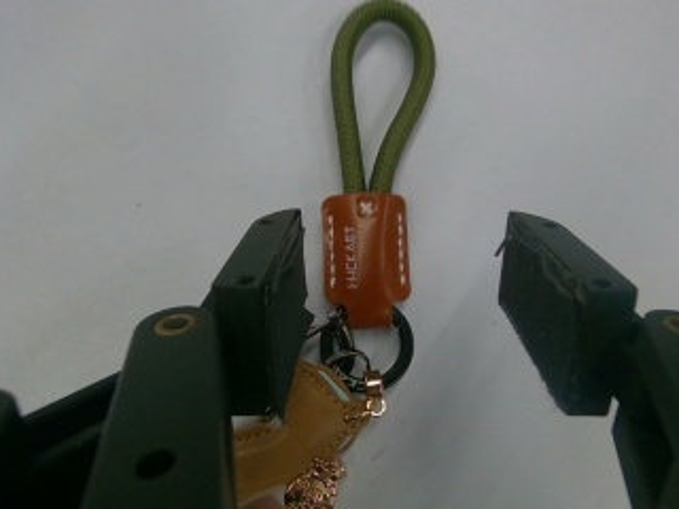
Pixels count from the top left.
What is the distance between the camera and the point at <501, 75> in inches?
6.2 inches
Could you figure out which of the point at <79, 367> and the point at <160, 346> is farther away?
the point at <79, 367>
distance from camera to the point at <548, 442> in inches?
5.7 inches
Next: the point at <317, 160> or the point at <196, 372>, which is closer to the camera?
the point at <196, 372>
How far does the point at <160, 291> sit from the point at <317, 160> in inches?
2.5 inches
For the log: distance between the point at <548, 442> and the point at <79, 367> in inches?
5.7 inches
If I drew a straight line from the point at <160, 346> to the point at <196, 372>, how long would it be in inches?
0.4 inches
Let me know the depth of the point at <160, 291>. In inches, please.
5.6 inches
